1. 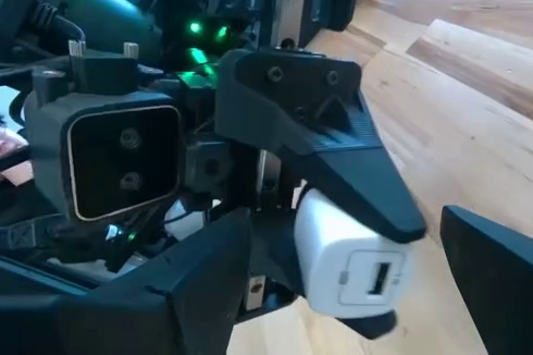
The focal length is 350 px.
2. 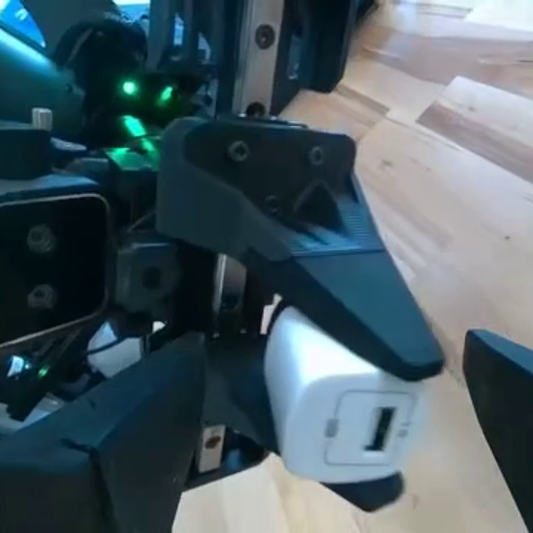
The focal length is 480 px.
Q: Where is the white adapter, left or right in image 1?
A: Right.
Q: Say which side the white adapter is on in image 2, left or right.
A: Right.
